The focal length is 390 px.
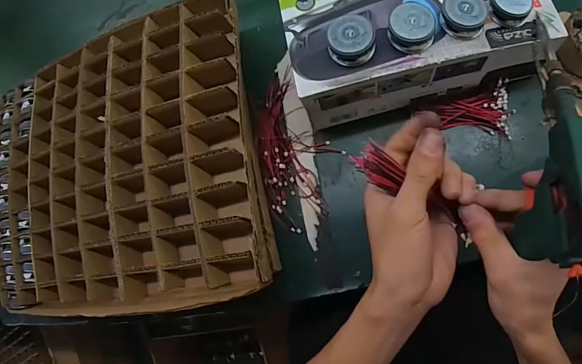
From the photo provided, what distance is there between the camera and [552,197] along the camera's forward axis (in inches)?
8.31

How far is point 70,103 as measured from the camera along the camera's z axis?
1.437 ft

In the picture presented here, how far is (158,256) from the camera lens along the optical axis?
0.374 metres

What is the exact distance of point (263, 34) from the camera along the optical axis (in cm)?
49.0

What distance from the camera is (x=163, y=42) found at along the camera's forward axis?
42.5 cm

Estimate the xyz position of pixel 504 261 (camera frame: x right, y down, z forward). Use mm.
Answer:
(155, 62, 250)

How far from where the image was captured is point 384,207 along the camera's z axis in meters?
0.278

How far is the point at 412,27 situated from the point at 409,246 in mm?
193

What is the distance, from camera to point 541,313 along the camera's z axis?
0.805ft

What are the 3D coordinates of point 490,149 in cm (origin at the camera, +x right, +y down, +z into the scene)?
(23.0, -3.8, 40.5)

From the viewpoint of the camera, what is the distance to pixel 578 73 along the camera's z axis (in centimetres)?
37.7

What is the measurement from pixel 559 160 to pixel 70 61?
1.849ft

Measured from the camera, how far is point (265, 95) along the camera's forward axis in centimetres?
47.0

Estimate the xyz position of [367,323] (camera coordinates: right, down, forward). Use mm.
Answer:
(56, 111, 283)
